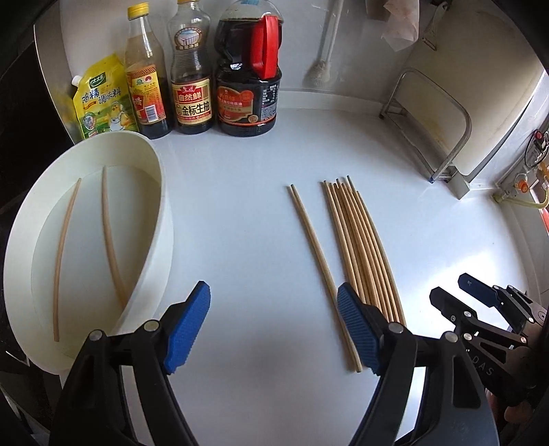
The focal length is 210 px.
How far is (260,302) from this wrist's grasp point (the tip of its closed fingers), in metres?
0.08

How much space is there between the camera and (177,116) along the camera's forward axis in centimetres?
28.3

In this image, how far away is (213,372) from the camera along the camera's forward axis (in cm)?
16.0

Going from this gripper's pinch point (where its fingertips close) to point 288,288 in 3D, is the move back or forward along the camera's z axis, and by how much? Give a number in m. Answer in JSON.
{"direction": "forward", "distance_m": 0.080}

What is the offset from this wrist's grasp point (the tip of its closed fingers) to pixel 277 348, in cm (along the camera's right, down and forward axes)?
(0.4, 8.0, 4.9)

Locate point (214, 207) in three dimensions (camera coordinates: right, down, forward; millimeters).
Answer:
(-72, -27, 249)

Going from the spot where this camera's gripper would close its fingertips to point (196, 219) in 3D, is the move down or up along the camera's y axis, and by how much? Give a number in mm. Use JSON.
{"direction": "up", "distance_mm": 47}

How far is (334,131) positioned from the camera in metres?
0.36

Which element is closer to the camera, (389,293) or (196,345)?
(196,345)

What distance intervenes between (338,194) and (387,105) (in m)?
0.33

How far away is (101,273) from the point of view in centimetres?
16.6

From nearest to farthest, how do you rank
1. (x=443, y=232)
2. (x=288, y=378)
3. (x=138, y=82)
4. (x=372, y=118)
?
(x=288, y=378) < (x=138, y=82) < (x=443, y=232) < (x=372, y=118)

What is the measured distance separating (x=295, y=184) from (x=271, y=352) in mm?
209

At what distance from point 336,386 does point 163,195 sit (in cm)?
24.2

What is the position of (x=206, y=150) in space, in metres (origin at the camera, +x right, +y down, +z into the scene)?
(-0.105, -0.122, 0.297)

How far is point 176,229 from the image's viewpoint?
229mm

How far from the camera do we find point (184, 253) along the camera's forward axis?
21.7 centimetres

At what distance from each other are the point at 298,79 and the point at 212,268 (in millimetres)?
377

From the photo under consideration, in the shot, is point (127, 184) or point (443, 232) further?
point (443, 232)

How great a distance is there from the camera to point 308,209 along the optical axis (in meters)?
0.26

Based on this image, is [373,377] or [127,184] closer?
[373,377]

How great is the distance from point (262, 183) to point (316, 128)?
0.18 m

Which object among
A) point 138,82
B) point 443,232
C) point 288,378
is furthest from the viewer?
point 443,232

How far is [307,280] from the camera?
21.7 cm

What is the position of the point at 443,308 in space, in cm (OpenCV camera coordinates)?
(14.4, 6.7, 12.6)

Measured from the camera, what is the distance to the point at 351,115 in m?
0.40

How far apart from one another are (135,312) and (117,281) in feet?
0.26
